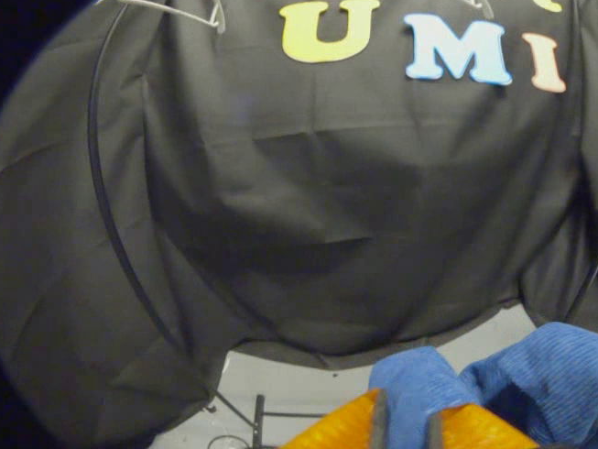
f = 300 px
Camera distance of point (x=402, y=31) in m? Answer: 0.629
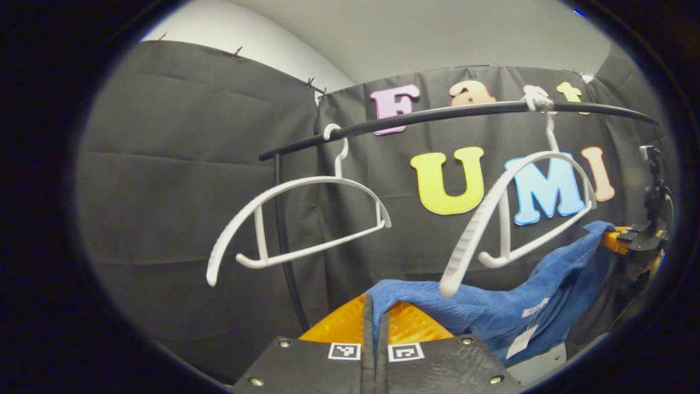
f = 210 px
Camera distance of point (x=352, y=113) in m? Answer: 1.166
